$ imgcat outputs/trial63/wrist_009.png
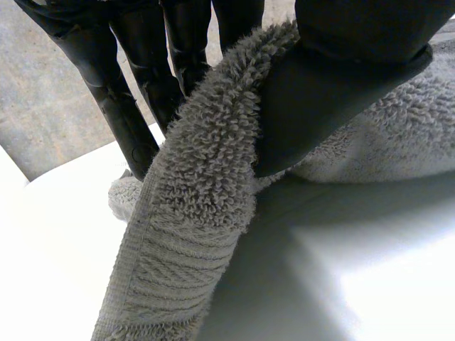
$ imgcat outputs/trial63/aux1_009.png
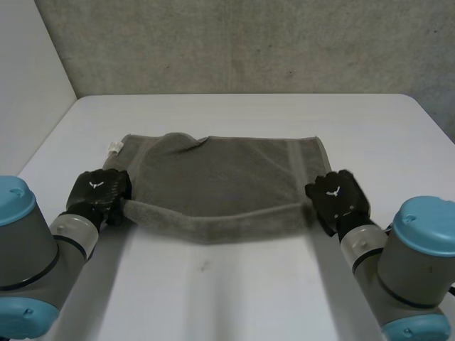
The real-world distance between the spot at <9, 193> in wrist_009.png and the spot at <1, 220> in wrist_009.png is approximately five inches.
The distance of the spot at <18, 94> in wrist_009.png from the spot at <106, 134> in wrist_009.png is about seven inches.
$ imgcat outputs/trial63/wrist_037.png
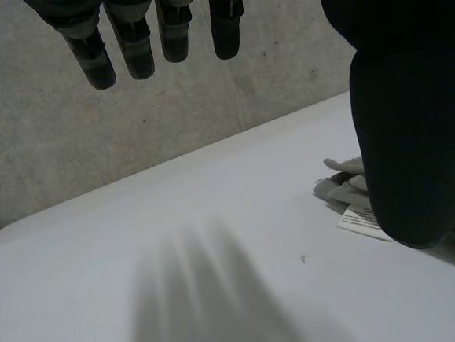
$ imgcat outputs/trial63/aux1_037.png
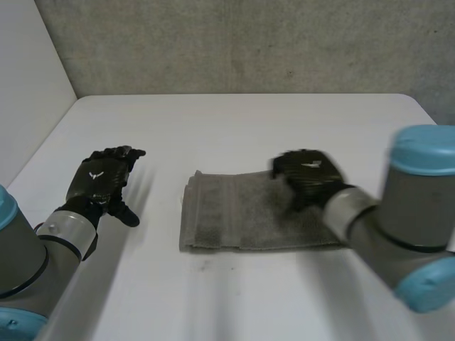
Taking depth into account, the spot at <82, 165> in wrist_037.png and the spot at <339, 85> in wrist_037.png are twenty-five inches apart.
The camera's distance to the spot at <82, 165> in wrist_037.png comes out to twenty-six inches.
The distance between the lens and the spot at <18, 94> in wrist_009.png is twenty-three inches.
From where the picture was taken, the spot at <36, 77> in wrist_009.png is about twenty-three inches away.
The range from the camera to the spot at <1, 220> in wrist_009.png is eighteen inches.
